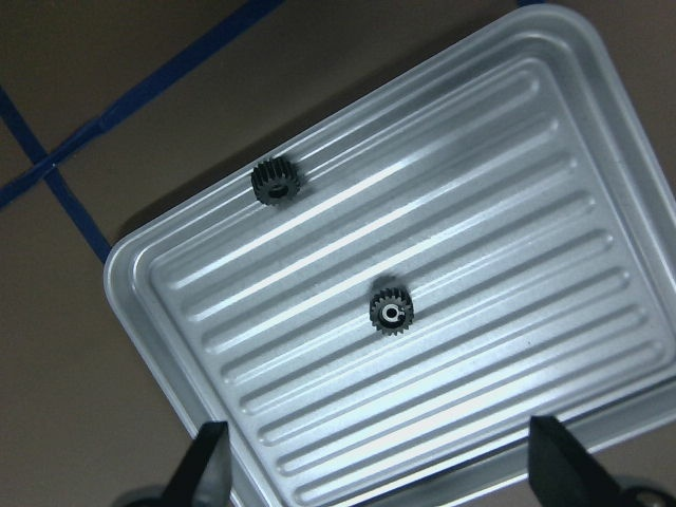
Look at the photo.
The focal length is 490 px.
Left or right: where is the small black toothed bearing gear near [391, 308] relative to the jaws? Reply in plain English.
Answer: With the gripper as reference, the small black toothed bearing gear near [391, 308] sits to the right.
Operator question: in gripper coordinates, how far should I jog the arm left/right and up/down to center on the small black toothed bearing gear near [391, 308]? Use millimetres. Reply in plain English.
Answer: The alignment correction needed for the small black toothed bearing gear near [391, 308] in the gripper frame is 13 mm to the right and 21 mm up.
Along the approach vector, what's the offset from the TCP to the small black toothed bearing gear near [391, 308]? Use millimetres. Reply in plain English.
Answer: The small black toothed bearing gear near [391, 308] lies ahead of the gripper tips, along the gripper axis, by 85 mm.
